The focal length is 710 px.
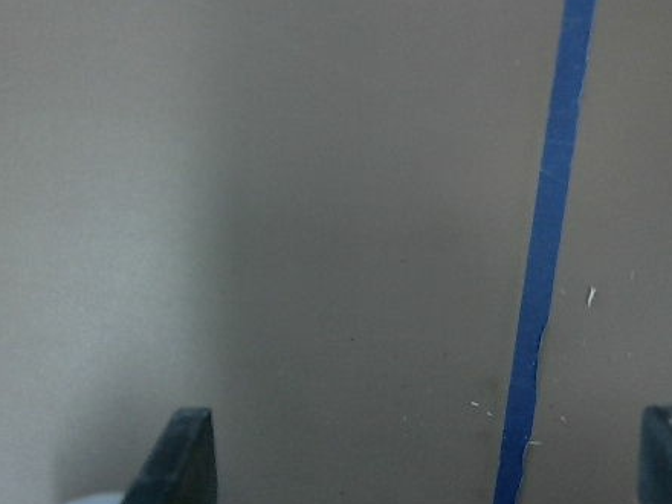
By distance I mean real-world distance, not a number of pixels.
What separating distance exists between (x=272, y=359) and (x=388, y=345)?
40 mm

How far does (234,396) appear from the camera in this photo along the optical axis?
246 mm

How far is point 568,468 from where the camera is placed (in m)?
0.240

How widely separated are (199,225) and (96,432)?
8.3 centimetres

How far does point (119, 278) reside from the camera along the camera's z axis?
0.243 m

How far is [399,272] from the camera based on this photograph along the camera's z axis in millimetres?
235

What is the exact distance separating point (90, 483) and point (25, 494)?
2.4 centimetres

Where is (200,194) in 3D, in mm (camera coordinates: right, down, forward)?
(-45, -19, 237)

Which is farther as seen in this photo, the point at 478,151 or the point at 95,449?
the point at 95,449

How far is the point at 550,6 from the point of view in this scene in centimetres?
22.0

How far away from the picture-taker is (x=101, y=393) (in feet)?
0.819

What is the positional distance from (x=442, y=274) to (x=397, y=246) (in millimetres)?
17

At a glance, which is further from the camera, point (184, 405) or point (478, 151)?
point (184, 405)

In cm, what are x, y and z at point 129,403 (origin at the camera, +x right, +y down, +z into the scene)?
(-7.2, 5.3, 25.0)

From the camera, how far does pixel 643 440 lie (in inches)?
5.27

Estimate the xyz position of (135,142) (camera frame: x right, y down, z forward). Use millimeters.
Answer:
(-66, -36, 236)

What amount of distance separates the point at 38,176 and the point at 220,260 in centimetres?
6.6

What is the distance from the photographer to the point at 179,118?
0.767 ft

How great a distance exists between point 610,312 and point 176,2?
0.570 ft

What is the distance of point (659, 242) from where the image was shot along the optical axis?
0.744ft

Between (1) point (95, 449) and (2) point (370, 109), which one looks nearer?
(2) point (370, 109)
